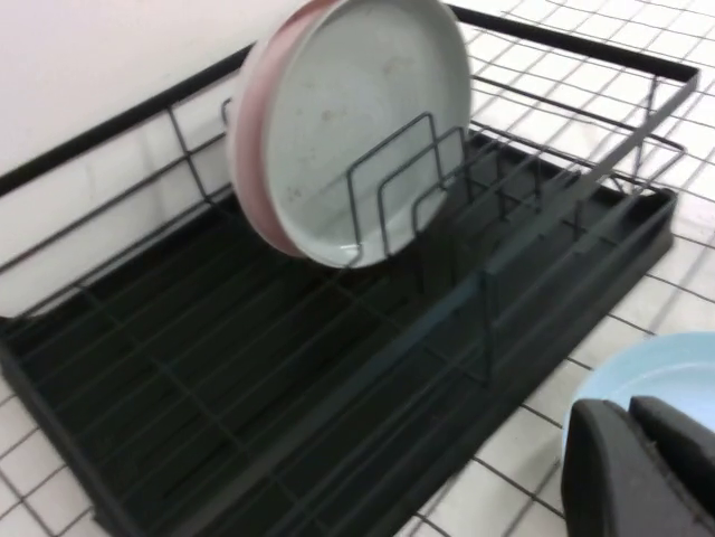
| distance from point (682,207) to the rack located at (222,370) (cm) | 37.3 |
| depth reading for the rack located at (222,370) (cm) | 46.7 |
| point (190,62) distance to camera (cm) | 52.5 |
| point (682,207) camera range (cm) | 53.8 |
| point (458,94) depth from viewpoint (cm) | 50.1 |
